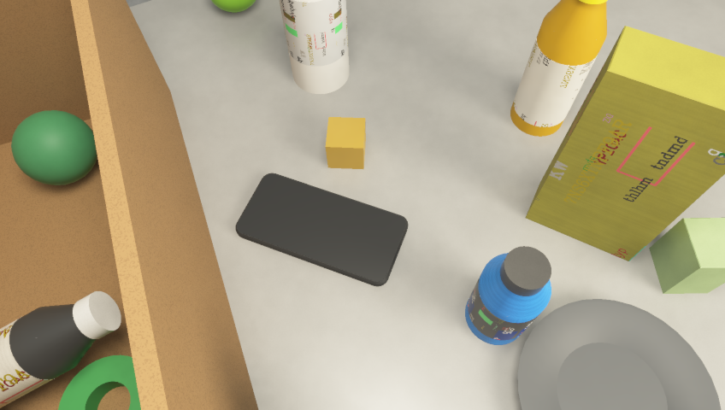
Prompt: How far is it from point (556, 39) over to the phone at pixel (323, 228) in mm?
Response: 245 mm

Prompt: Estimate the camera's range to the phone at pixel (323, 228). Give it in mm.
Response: 456 mm

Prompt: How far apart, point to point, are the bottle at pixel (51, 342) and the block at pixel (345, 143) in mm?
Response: 270 mm

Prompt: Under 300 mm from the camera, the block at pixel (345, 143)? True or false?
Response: False

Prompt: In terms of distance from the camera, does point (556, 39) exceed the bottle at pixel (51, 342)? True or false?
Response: True

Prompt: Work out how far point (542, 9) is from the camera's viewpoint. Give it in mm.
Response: 599 mm

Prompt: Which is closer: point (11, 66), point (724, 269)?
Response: Point (724, 269)

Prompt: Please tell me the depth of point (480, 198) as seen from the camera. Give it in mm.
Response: 478 mm

